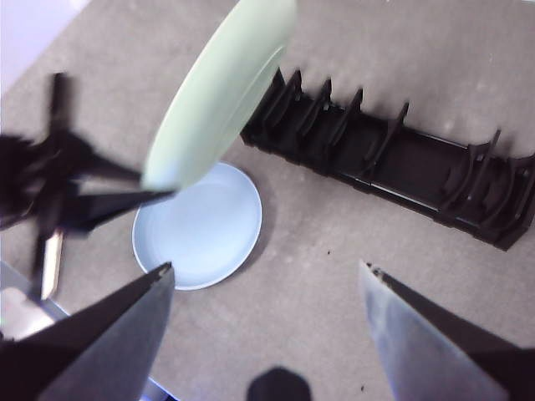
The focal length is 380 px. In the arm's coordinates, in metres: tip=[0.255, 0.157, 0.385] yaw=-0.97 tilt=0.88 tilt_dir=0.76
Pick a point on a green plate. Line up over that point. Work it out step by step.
Green plate: pixel (221, 93)
Going straight down, the gripper lands at: (329, 366)
Error right in the picture ≈ -0.059 m
Error up in the picture ≈ 0.177 m
Picture right, in the arm's axes = (cos(yaw), sin(yaw)) = (cos(-0.97), sin(-0.97)) = (0.565, -0.825)
Picture up, in the arm's axes = (-sin(yaw), cos(yaw)) = (0.825, 0.565)
Move = error right × picture right + error up × picture up = -0.059 × (0.565, -0.825) + 0.177 × (0.825, 0.565) = (0.113, 0.149) m
New position = tip + move = (0.255, 0.157) + (0.113, 0.149) = (0.368, 0.306) m
Length of the move = √(0.113² + 0.149²) = 0.187 m
Lined up to begin with (within 0.02 m)? 0.187 ≥ 0.02, so no
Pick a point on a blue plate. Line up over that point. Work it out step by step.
Blue plate: pixel (201, 230)
Going straight down, the gripper lands at: (329, 366)
Error right in the picture ≈ -0.179 m
Error up in the picture ≈ 0.188 m
Picture right, in the arm's axes = (cos(yaw), sin(yaw)) = (cos(-0.97), sin(-0.97)) = (0.565, -0.825)
Picture up, in the arm's axes = (-sin(yaw), cos(yaw)) = (0.825, 0.565)
Move = error right × picture right + error up × picture up = -0.179 × (0.565, -0.825) + 0.188 × (0.825, 0.565) = (0.054, 0.254) m
New position = tip + move = (0.255, 0.157) + (0.054, 0.254) = (0.309, 0.411) m
Length of the move = √(0.054² + 0.254²) = 0.260 m
Lined up to begin with (within 0.02 m)? 0.260 ≥ 0.02, so no
